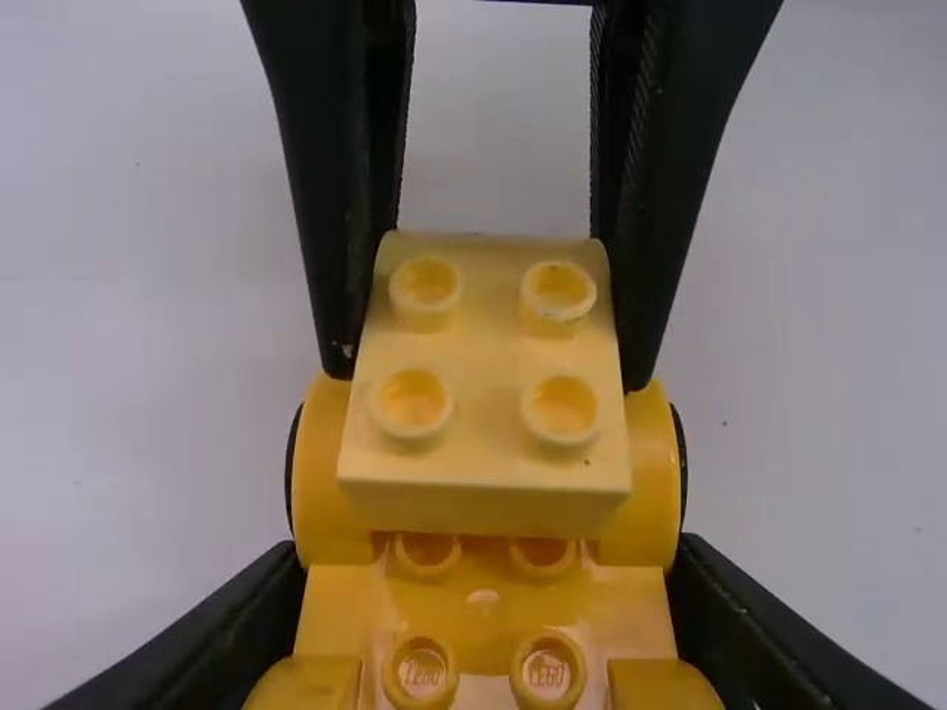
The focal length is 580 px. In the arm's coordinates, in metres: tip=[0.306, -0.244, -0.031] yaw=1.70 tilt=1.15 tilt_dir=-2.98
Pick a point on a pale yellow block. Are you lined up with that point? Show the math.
Pale yellow block: pixel (481, 391)
Spot straight below the gripper: (489, 570)
Error right in the picture ~ 0.002 m
Error up in the picture ~ 0.008 m
Picture right, in the arm's axes = (cos(yaw), sin(yaw)) = (cos(1.70), sin(1.70)) = (-0.129, 0.992)
Picture up, in the arm's axes = (-sin(yaw), cos(yaw)) = (-0.992, -0.129)
Move = error right * picture right + error up * picture up = 0.002 * (-0.129, 0.992) + 0.008 * (-0.992, -0.129) = (-0.008, 0.001) m
New position = tip + move = (0.306, -0.244) + (-0.008, 0.001) = (0.298, -0.243) m
Length of the move = sqrt((-0.008)**2 + 0.001**2) = 0.008 m
Lined up (within 0.02 m)? 0.008 < 0.02, so yes
